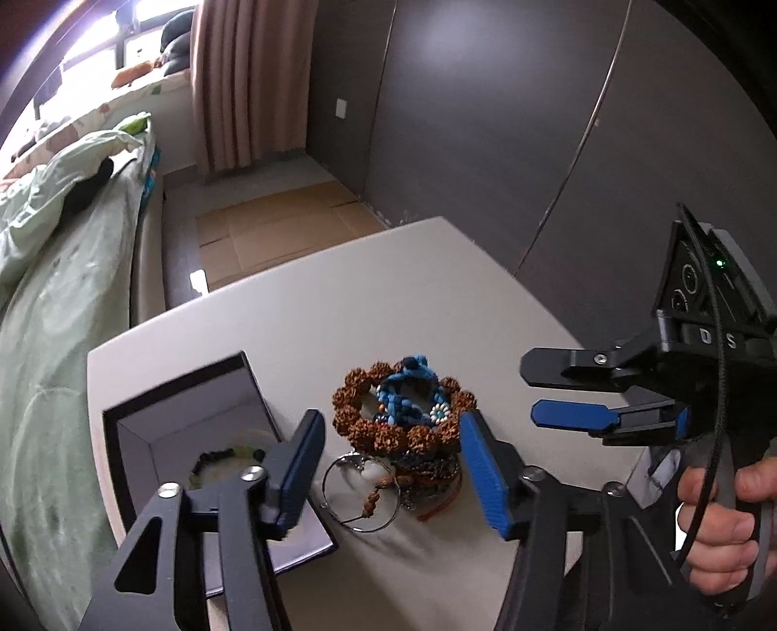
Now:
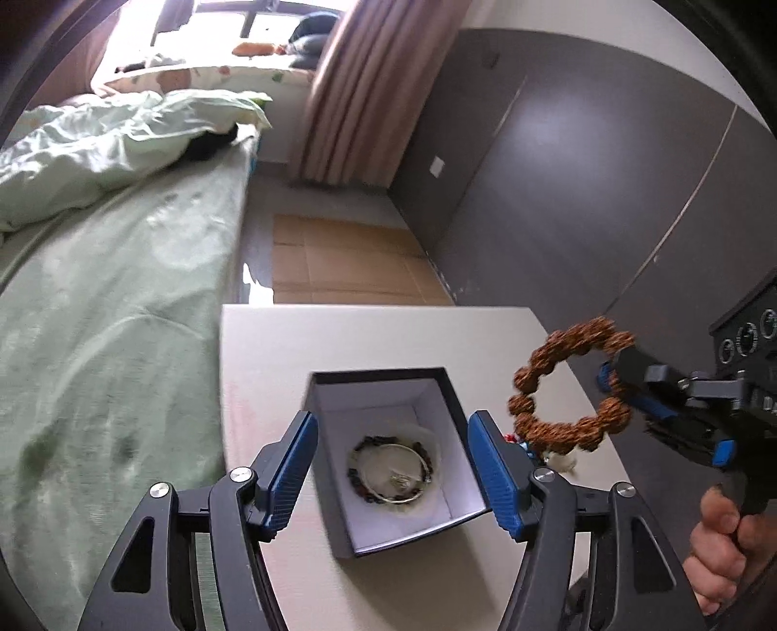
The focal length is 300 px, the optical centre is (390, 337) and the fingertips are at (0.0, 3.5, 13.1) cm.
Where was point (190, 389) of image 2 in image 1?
[77, 447]
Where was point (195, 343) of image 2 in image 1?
[76, 400]
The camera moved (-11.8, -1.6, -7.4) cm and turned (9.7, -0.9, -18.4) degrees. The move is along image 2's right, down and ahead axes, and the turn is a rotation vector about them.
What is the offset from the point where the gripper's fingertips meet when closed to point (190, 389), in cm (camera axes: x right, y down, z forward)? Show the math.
Same point in image 1: (77, 447)
Lens distortion: too large to triangulate
Depth ≈ 19.3 cm
Right of the camera ≈ -15.6 cm
Down from the camera ≈ 4.0 cm
Offset = (right, down, depth) - fingertips = (-15.6, 4.0, 19.3) - (0.0, 3.5, 13.1) = (-15.6, 0.5, 6.2) cm
Would closing now pinch that exact spot? no
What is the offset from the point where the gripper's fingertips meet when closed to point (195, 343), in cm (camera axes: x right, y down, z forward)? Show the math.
Same point in image 1: (76, 400)
Lens distortion: too large to triangulate
Depth ≈ 22.1 cm
Right of the camera ≈ -16.9 cm
Down from the camera ≈ 0.5 cm
Offset = (right, down, depth) - fingertips = (-16.9, 0.5, 22.1) - (0.0, 3.5, 13.1) = (-16.9, -3.0, 9.0) cm
Would closing now pinch that exact spot? no
